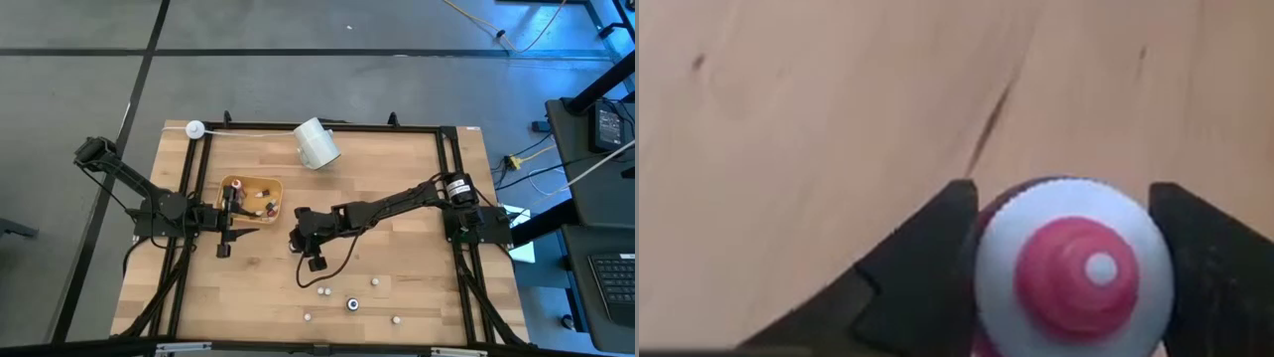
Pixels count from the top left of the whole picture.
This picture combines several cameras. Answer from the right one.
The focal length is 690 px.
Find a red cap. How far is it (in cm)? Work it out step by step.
Pixel: (1074, 281)
Edges: (1057, 339), (1096, 220)
Size in the image = sqrt((1096 - 1057)^2 + (339 - 220)^2) = 125 px
Real size ≈ 1.5 cm
Depth = focal length * real size / size in the image = 690 * 1.5 / 125 = 8.3 cm
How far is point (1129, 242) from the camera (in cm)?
8.6
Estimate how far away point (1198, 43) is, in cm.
19.4
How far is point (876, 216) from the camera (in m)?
0.17
